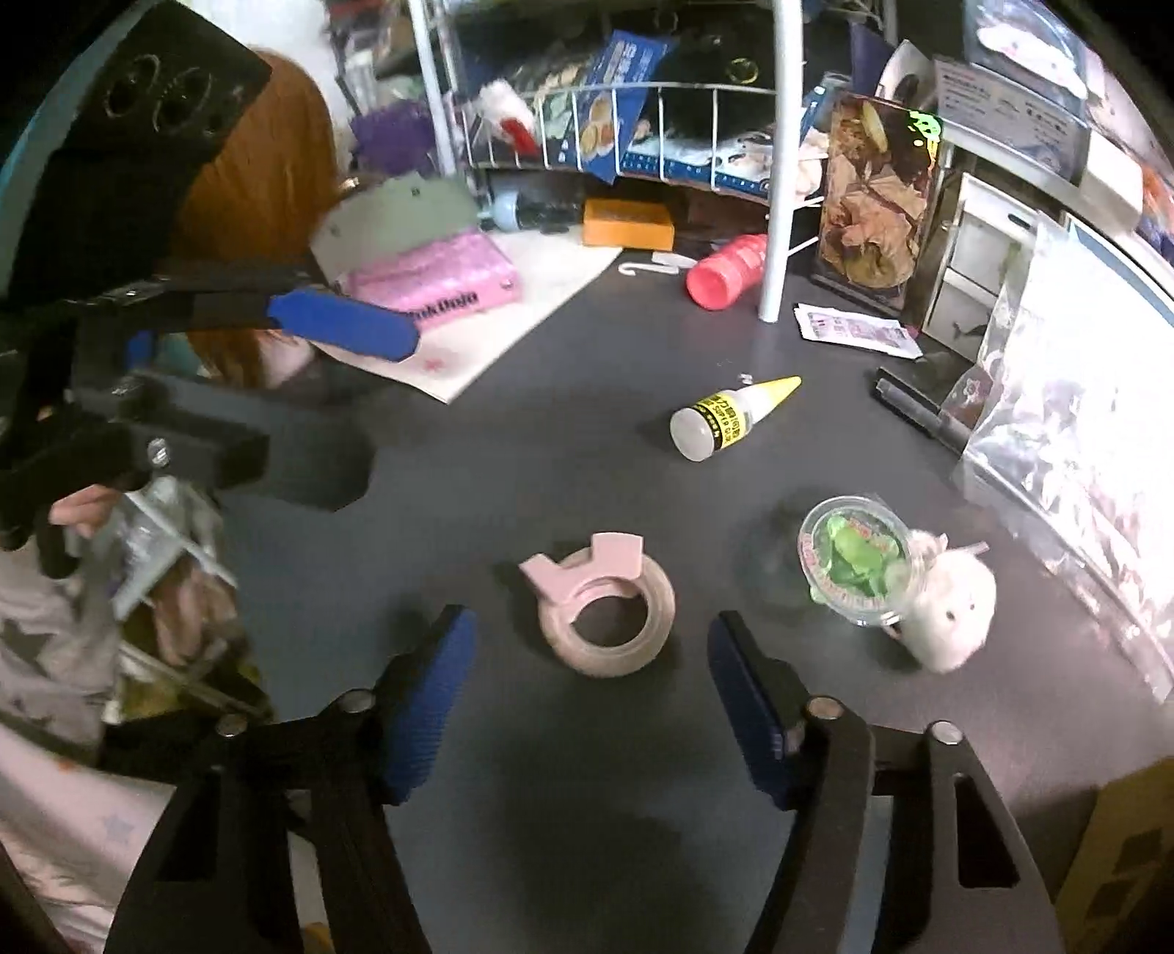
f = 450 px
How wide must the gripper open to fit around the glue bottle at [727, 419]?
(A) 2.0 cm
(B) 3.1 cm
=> (A)
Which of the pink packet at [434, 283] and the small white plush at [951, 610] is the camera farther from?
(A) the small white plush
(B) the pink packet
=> (B)
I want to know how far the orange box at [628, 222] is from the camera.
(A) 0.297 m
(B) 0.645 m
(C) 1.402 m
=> (A)
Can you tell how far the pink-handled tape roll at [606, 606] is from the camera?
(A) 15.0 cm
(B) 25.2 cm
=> (A)
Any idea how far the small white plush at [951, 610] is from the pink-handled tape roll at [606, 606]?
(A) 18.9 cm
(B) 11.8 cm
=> (B)
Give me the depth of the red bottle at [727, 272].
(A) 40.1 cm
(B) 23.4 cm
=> (B)
